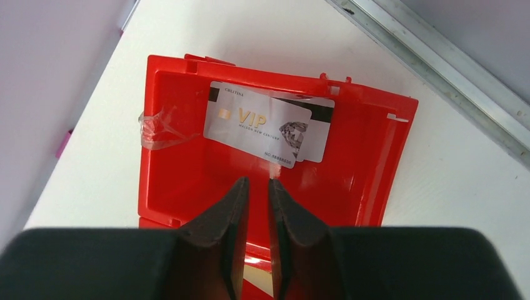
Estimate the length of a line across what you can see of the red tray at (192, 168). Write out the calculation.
Actual size ≈ 17.8 cm
Opposite edges: (141, 150), (390, 185)
Size in pixels = √((390 - 141)² + (185 - 150)²) = 251 px
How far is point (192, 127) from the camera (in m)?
0.236
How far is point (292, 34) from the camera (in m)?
0.225
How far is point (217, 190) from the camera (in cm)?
25.7
